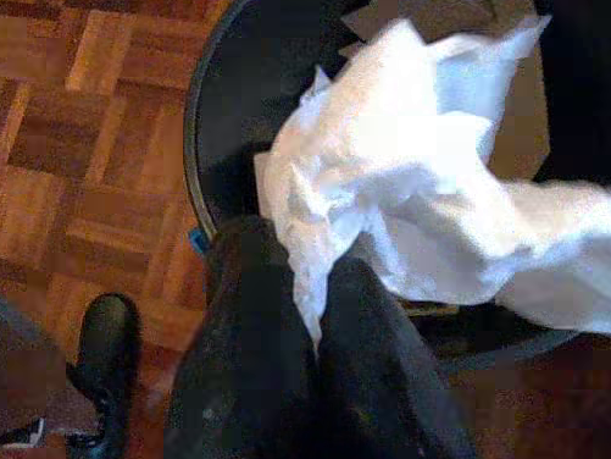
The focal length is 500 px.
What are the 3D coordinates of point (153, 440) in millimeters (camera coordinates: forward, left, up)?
(571, 177, -244)

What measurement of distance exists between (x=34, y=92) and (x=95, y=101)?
3.91 inches

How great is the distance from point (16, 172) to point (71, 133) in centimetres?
9.3

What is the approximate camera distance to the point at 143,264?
60.6cm

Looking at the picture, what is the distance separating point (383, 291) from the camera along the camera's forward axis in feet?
0.217

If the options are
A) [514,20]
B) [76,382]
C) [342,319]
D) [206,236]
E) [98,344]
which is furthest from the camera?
[98,344]

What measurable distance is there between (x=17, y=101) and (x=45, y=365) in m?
0.460

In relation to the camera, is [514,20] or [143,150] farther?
[143,150]

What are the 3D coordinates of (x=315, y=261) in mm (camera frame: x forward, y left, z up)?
(67, -1, -4)

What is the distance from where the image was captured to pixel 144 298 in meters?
0.599

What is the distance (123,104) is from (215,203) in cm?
41.4

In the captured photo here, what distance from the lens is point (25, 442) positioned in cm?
35.7

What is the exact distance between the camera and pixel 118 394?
0.555 metres

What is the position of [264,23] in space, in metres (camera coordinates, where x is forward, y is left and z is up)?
(0.341, 0.029, 0.145)

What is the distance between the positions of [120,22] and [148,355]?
45.4 centimetres

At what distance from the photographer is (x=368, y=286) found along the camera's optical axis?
0.065m

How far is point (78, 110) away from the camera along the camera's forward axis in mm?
653

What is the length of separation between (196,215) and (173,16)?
0.474 metres

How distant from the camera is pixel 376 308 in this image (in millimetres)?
63

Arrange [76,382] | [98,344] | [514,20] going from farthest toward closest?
1. [98,344]
2. [76,382]
3. [514,20]

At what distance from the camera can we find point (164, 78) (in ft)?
2.111

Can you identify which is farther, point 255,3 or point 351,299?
point 255,3

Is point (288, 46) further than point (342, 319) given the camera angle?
Yes
